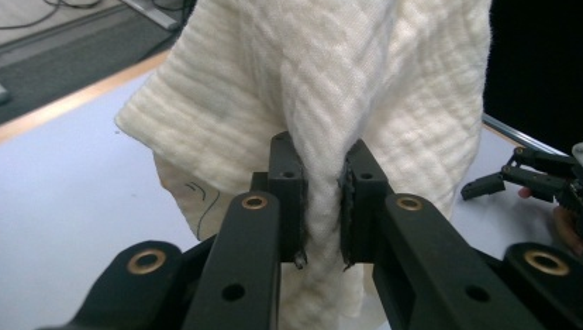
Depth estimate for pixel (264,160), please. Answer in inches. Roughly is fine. 5
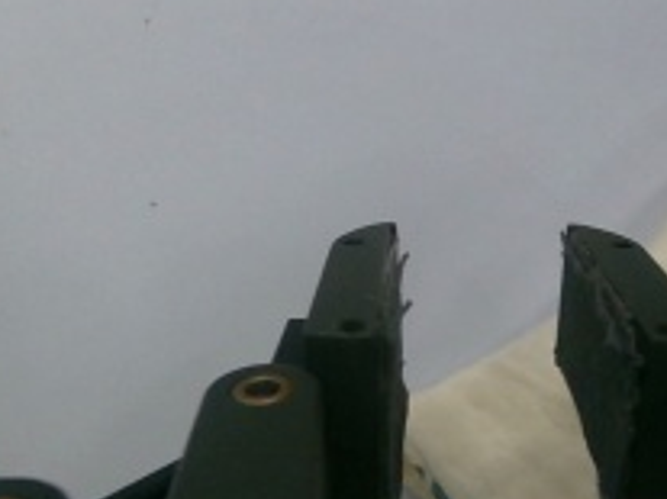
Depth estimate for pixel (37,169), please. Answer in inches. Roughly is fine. 8
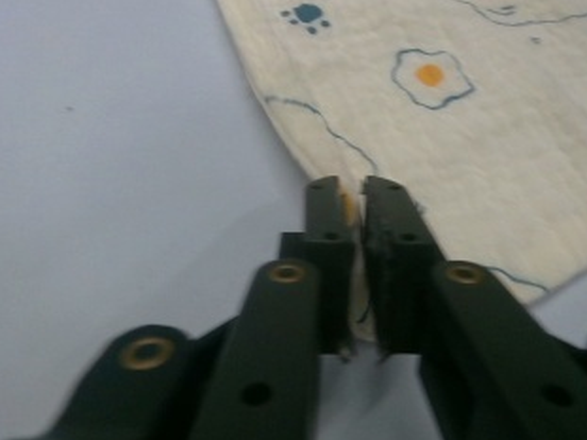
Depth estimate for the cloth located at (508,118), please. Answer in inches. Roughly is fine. 5
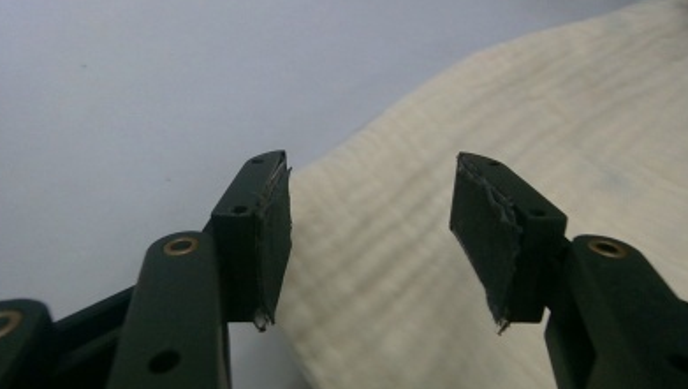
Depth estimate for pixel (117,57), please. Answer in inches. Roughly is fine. 8
